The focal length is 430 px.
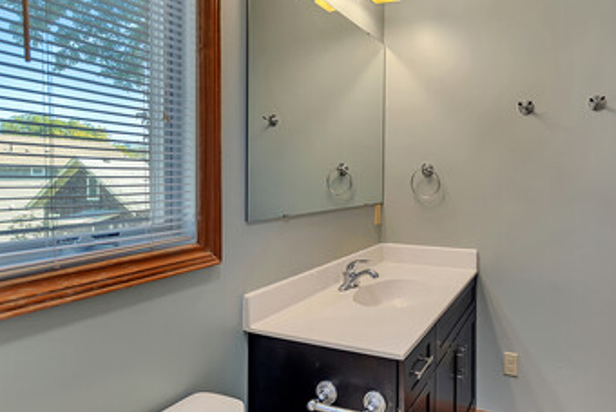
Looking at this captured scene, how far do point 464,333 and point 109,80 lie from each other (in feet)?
5.46

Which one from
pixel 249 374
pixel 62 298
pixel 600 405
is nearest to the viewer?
pixel 62 298

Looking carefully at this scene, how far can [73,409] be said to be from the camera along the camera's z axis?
105cm

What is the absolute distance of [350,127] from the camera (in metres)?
2.10

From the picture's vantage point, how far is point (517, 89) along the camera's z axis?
79.1 inches

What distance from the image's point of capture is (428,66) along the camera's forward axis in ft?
7.45

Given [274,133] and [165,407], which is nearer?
[165,407]

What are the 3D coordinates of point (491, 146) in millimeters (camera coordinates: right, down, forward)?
(957, -306, 2080)

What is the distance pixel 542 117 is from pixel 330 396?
162 cm

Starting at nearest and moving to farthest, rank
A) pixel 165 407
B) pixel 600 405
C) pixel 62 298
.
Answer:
pixel 62 298 → pixel 165 407 → pixel 600 405

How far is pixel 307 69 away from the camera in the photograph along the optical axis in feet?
5.99

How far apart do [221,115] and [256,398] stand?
909mm

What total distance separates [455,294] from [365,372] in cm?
67

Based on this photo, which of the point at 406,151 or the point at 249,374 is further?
the point at 406,151

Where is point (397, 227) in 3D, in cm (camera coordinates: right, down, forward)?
(53, 13, 236)

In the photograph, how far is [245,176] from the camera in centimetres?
151

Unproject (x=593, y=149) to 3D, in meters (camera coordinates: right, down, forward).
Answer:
(1.35, -0.27, 1.80)

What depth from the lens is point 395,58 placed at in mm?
2369

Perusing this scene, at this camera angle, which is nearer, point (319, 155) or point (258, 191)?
point (258, 191)

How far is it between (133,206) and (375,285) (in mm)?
1123

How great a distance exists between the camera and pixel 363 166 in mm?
2195

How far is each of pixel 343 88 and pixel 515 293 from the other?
4.33 feet

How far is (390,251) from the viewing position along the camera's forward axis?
2.37 m
